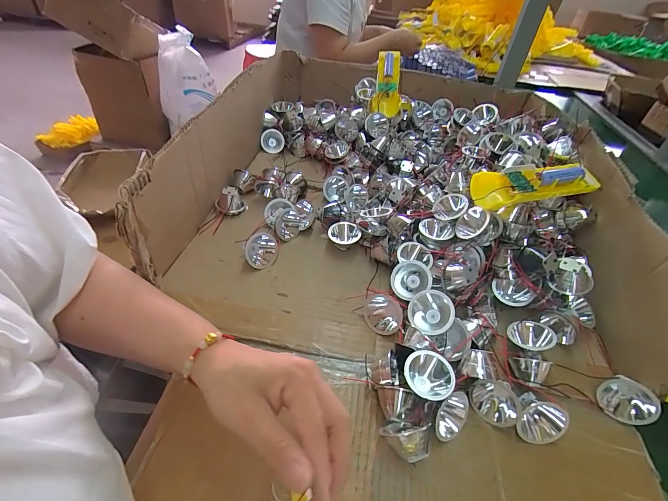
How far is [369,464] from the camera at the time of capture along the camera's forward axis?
28.0cm

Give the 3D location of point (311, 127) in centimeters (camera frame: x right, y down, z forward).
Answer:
(-3.9, -21.4, 58.7)

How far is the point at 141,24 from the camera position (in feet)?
3.34

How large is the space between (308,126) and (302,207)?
0.666 feet

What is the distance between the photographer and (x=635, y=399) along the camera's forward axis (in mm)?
305

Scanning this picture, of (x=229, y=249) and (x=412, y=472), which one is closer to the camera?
(x=412, y=472)

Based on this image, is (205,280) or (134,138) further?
(134,138)

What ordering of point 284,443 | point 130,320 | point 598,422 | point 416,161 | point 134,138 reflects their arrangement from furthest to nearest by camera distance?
point 134,138
point 416,161
point 598,422
point 130,320
point 284,443

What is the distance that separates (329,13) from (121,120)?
101.2 cm

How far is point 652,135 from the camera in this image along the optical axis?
2.325ft

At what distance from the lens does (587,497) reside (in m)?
0.27

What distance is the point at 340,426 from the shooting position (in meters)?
0.23

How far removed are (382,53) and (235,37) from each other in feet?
5.79

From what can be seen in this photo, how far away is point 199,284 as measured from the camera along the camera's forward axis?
0.37 meters

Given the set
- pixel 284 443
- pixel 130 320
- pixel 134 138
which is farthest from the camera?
pixel 134 138

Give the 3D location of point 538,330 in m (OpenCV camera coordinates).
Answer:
(0.211, 0.083, 0.348)

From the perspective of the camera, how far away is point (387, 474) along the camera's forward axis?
0.902 ft

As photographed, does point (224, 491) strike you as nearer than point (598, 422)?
Yes

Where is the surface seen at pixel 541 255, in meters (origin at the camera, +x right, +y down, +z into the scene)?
(0.220, 0.005, 0.357)

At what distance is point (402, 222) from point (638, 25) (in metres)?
1.75

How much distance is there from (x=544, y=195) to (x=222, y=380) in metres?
0.37

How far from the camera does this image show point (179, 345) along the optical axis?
247mm

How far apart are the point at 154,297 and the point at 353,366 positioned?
194mm
